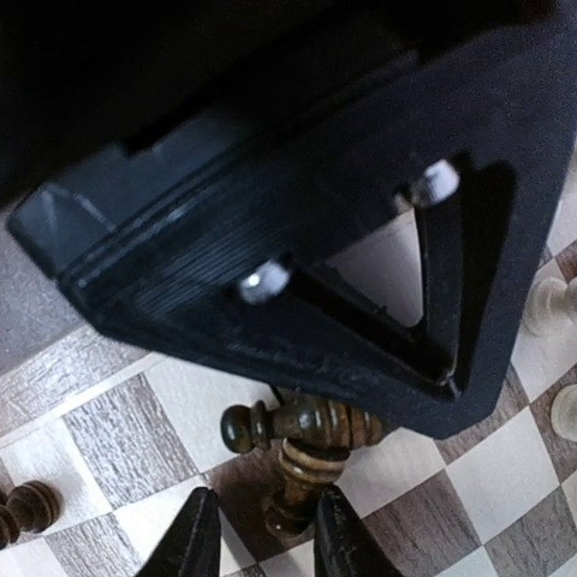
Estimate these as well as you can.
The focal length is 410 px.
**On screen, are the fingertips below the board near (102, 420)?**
Yes.

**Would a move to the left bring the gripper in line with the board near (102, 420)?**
Yes.

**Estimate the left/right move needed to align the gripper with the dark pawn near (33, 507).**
Left 65 mm.

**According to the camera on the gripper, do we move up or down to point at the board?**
Up.

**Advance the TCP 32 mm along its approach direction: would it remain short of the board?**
No.

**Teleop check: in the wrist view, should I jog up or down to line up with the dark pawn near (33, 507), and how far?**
Down 7 mm.

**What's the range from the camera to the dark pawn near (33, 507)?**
91 mm.

